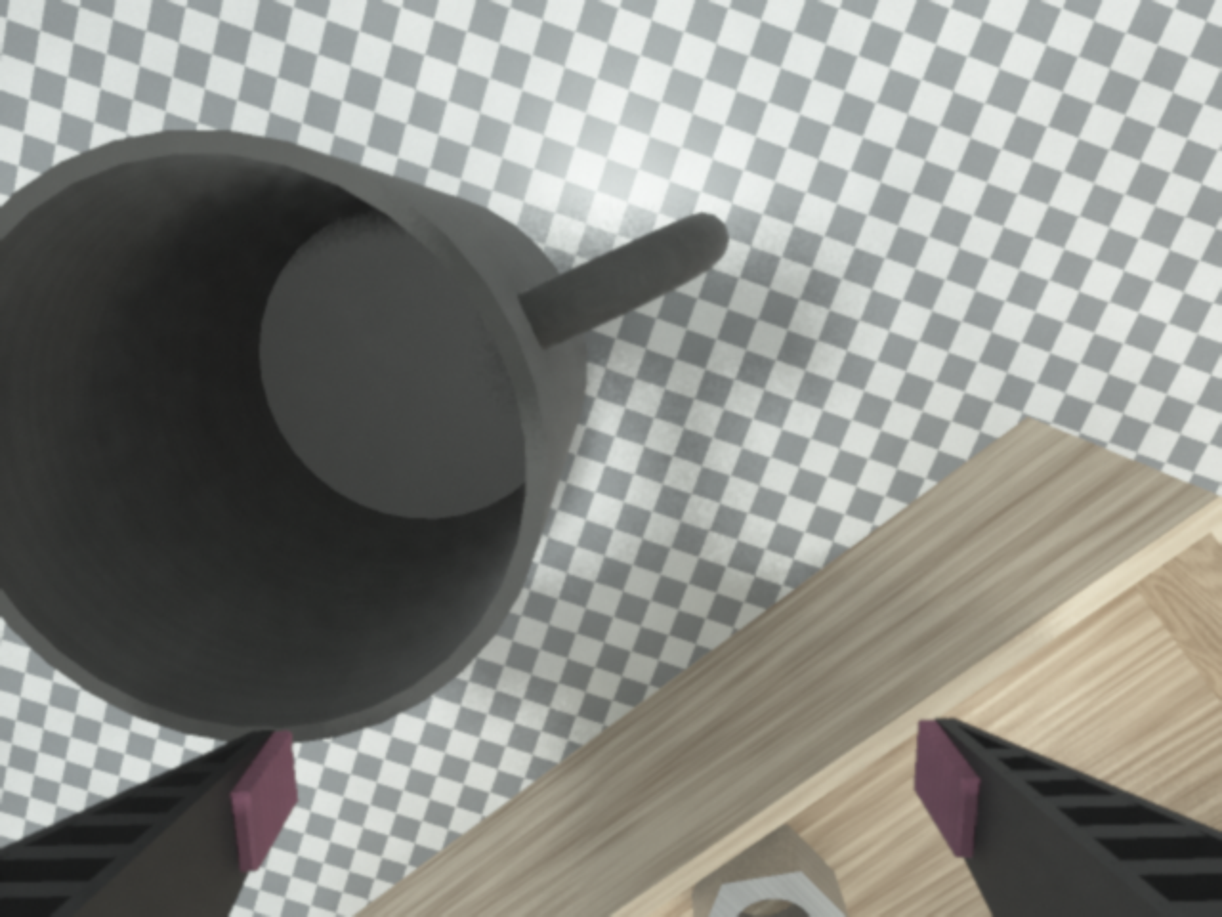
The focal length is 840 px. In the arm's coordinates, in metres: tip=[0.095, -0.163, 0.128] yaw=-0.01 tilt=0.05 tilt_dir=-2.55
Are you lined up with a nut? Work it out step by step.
Nut: at (772, 875)
Spot straight below the gripper: (619, 508)
Offset right in the image ≈ 0.042 m
Offset up in the image ≈ -0.100 m
Image right, in the arm's axes = (cos(yaw), sin(yaw)) = (cos(-0.01), sin(-0.01)) = (1.000, -0.010)
Image up, in the arm's axes = (-sin(yaw), cos(yaw)) = (0.010, 1.000)
Move = offset right × image right + offset up × image up = 0.042 × (1.000, -0.010) + (-0.100) × (0.010, 1.000) = (0.041, -0.100) m
New position = tip + move = (0.095, -0.163) + (0.041, -0.100) = (0.136, -0.263) m
Length of the move = √(0.041² + (-0.100)²) = 0.108 m
Lined up (within 0.02 m)? 0.108 ≥ 0.02, so no
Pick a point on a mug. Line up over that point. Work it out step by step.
Mug: at (283, 425)
Spot straight below the gripper: (619, 508)
Offset right in the image ≈ -0.090 m
Offset up in the image ≈ 0.025 m
Image right, in the arm's axes = (cos(yaw), sin(yaw)) = (cos(-0.01), sin(-0.01)) = (1.000, -0.010)
Image up, in the arm's axes = (-sin(yaw), cos(yaw)) = (0.010, 1.000)
Move = offset right × image right + offset up × image up = -0.090 × (1.000, -0.010) + 0.025 × (0.010, 1.000) = (-0.090, 0.026) m
New position = tip + move = (0.095, -0.163) + (-0.090, 0.026) = (0.005, -0.137) m
Length of the move = √((-0.090)² + 0.026²) = 0.094 m
Lined up to begin with (within 0.02 m)? 0.094 ≥ 0.02, so no
